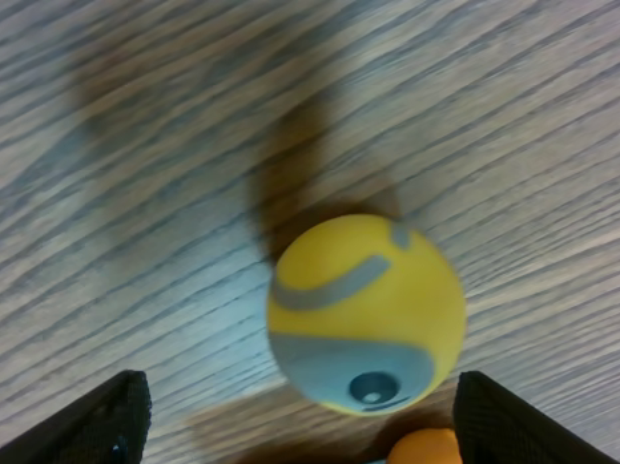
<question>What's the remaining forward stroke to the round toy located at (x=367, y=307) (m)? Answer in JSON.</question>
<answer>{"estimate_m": 0.016}</answer>
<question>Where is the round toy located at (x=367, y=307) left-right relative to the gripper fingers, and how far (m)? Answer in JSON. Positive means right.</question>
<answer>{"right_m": 0.018}</answer>
